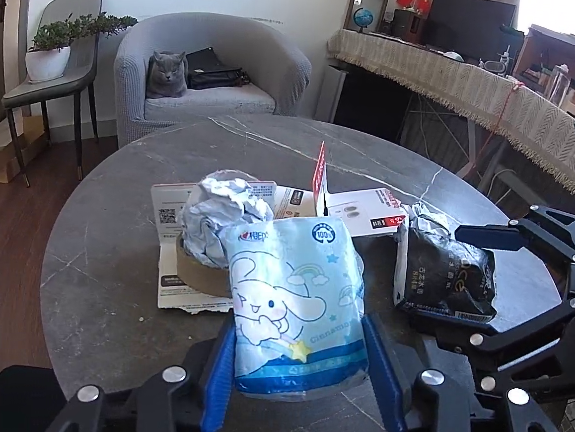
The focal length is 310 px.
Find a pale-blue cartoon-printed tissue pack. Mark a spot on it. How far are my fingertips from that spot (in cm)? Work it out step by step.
Where the fingertips would meet: at (301, 319), depth: about 13.1 cm
Pale-blue cartoon-printed tissue pack: at (297, 284), depth: about 12.2 cm
Forward = object depth - fingertip depth = 12.2 - 13.1 = -0.9 cm
Right of the fingertips: about -0.1 cm
Down from the fingertips: about -1.7 cm
Distance = sqrt(forward^2 + right^2 + down^2) = sqrt((-0.9)^2 + (-0.1)^2 + (-1.7)^2) = 1.9 cm
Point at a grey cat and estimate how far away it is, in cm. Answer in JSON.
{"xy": [168, 73], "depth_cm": 81.4}
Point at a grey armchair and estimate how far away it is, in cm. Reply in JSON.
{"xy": [278, 68], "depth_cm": 102.2}
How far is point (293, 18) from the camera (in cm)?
133.4
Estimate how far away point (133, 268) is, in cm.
16.6
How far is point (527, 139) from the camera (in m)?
0.656
